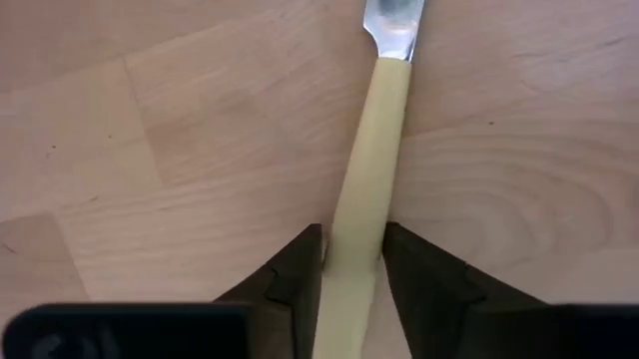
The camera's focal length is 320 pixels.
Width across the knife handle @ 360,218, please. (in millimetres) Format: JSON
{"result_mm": 13}
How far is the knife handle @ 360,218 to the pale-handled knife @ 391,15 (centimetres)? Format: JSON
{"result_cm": 5.5}
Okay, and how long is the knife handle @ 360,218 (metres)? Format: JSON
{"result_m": 0.061}
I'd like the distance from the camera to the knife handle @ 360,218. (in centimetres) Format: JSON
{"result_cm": 9.0}
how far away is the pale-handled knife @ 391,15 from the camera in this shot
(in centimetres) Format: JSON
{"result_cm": 8.4}
